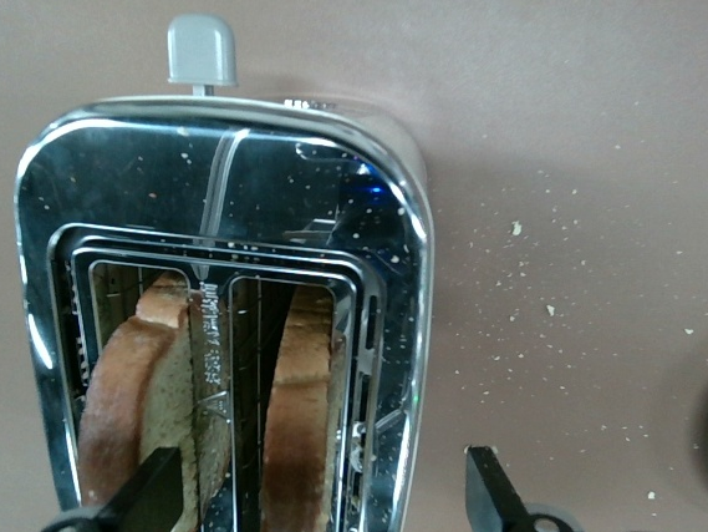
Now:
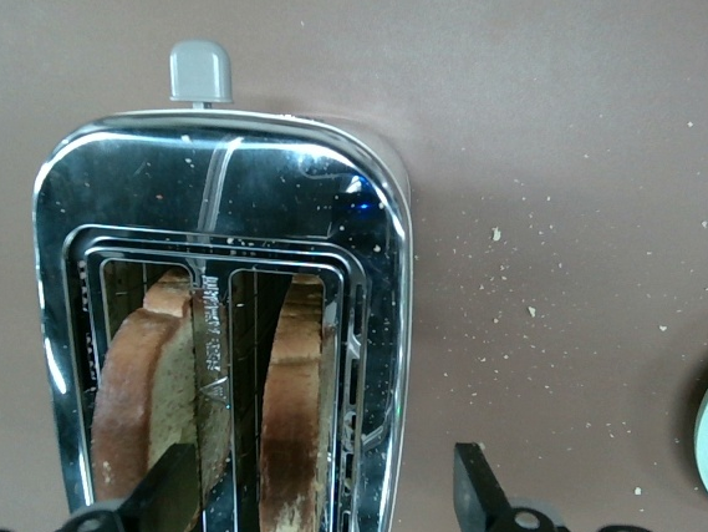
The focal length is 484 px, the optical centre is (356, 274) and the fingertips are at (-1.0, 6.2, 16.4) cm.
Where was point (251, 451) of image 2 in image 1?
[253, 461]
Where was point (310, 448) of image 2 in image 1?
[316, 483]
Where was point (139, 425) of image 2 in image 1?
[129, 451]
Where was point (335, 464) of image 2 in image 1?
[342, 482]
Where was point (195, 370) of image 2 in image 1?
[193, 382]
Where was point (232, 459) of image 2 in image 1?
[232, 474]
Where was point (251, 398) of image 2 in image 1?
[254, 406]
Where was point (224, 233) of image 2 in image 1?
[224, 237]
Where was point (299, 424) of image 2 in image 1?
[304, 456]
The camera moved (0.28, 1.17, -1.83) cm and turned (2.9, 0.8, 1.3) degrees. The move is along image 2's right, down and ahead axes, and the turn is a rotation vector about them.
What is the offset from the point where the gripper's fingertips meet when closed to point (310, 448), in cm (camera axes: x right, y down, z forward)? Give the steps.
Same point in image 1: (316, 483)
Lens distortion: small
With the camera's turn undone = (316, 483) rotated by (-2.9, -0.8, -1.3) degrees = (313, 514)
Shift in y = 514 - 448 = 66 px
Pixels from centre = 514 - 274 = 240 px
Depth = (focal length × move down - pixels from centre × move ahead) / shift = (484 × 1.17 - 240 × (-1.83)) / 66 = (566.28 - (-439.2)) / 66 = 1005.48 / 66 = 15.2 cm
Right of the camera = (x - centre x) × depth / focal length = (310 - 356) × 15.2 / 484 = -1.4 cm
Down from the camera = (y - centre y) × depth / focal length = (448 - 274) × 15.2 / 484 = 5.5 cm
Offset = (right, down, depth) - fingertips = (-1.4, 5.5, 15.2) - (-1.0, 6.2, 16.4) = (-0.4, -0.7, -1.2) cm
If I closed now, would that point be between the fingertips? yes
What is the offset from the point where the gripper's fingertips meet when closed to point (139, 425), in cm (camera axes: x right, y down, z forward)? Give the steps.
Same point in image 1: (129, 451)
Lens distortion: small
With the camera's turn undone = (129, 451) rotated by (-2.9, -0.8, -1.3) degrees = (120, 486)
Shift in y = 486 - 425 = 61 px
Pixels from centre = 486 - 274 = 212 px
Depth = (focal length × move down - pixels from centre × move ahead) / shift = (484 × 1.17 - 212 × (-1.83)) / 61 = (566.28 - (-387.96)) / 61 = 954.24 / 61 = 15.6 cm
Right of the camera = (x - centre x) × depth / focal length = (139 - 356) × 15.6 / 484 = -7.0 cm
Down from the camera = (y - centre y) × depth / focal length = (425 - 274) × 15.6 / 484 = 4.9 cm
Offset = (right, down, depth) - fingertips = (-7.0, 4.9, 15.6) - (-1.0, 6.2, 16.4) = (-6.0, -1.3, -0.8) cm
If I closed now, would that point be between the fingertips? no
